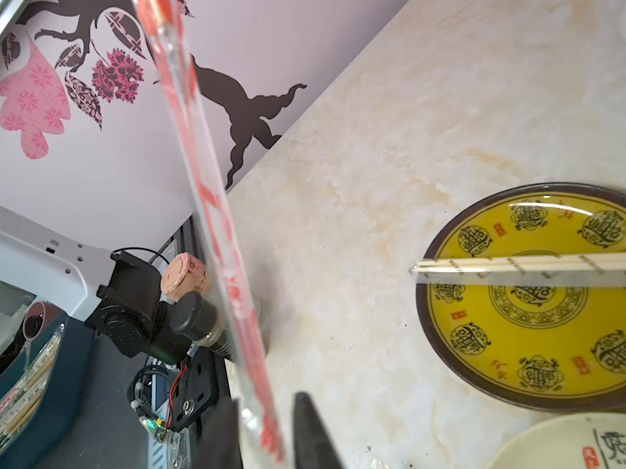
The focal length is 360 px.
Input: How far must I translate sideways so my jaws align with the calligraphy plate at (550,348)? No need to be exact.
Output: 17 cm to the right
Input: Along the line the hand is pointing, how far ahead of the fingertips does the calligraphy plate at (550,348) lie? No need to be exact.
Output: 10 cm
